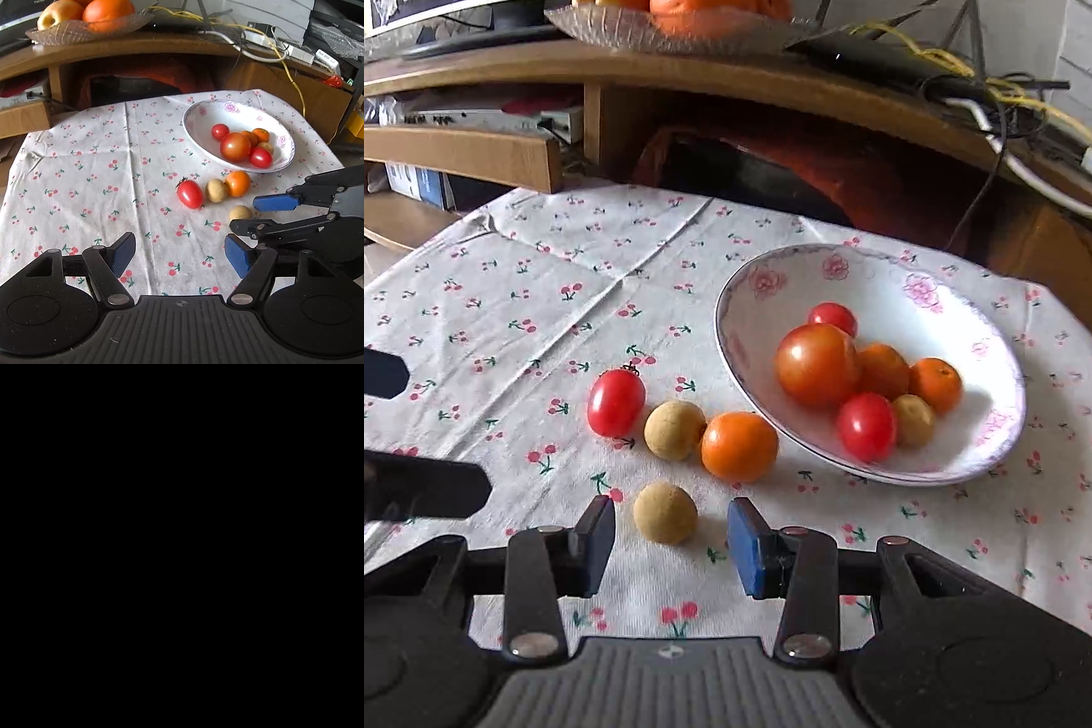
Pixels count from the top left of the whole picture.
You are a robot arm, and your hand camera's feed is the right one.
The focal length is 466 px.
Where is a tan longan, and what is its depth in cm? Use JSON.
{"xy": [674, 430], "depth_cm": 19.7}
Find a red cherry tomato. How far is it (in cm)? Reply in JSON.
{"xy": [615, 402], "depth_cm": 20.8}
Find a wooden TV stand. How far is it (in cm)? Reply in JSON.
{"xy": [729, 86], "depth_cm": 28.1}
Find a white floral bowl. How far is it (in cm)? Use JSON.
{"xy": [971, 459], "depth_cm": 18.0}
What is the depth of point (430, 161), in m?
0.447
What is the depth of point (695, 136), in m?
0.394
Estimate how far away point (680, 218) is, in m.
0.355
